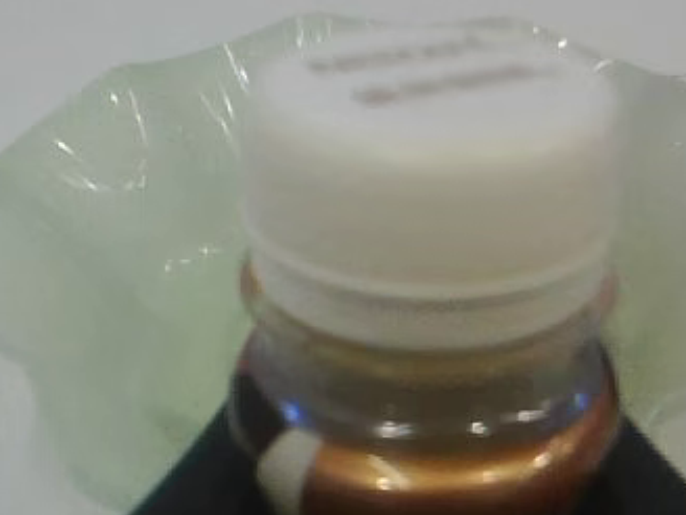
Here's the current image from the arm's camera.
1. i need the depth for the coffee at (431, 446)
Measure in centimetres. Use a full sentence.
The photo places the coffee at (431, 446) at a depth of 8.2 cm.
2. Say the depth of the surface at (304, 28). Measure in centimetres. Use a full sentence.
From the lens, the surface at (304, 28) is about 35.5 cm away.
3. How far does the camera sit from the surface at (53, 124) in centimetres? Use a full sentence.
In this image, the depth of the surface at (53, 124) is roughly 30.7 cm.
